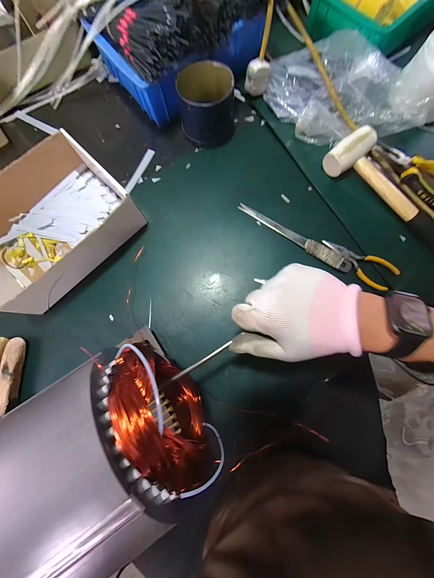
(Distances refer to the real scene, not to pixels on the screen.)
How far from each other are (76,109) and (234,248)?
45.4cm

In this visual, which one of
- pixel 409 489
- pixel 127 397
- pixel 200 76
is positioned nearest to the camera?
pixel 127 397

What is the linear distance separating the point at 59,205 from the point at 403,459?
1.691 meters

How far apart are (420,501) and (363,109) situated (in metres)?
1.626

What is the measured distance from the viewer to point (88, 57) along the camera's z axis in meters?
0.473

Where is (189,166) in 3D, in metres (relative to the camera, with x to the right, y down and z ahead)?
(-0.053, -0.235, 0.416)

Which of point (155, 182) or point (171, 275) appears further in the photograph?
point (155, 182)

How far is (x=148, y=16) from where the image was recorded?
34.1cm

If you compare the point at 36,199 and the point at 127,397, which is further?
the point at 36,199

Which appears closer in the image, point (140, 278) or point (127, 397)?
point (127, 397)

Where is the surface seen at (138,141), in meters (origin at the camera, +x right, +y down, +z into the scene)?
(-0.156, -0.295, 0.434)

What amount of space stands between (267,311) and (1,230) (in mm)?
481

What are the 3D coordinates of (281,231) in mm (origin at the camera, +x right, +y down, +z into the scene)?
(111, -100, 377)

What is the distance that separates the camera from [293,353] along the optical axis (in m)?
0.209

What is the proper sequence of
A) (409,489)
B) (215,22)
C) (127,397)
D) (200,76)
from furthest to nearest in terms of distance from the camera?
1. (409,489)
2. (200,76)
3. (215,22)
4. (127,397)

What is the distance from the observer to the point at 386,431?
3.581 ft

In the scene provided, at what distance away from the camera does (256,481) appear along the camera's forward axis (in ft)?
1.095

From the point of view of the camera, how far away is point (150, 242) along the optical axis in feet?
1.257

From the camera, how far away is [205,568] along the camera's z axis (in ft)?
0.804

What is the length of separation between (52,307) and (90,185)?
0.762 feet

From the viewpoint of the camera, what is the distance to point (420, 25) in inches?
17.04

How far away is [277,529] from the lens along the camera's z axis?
0.846ft

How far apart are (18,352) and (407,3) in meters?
0.924
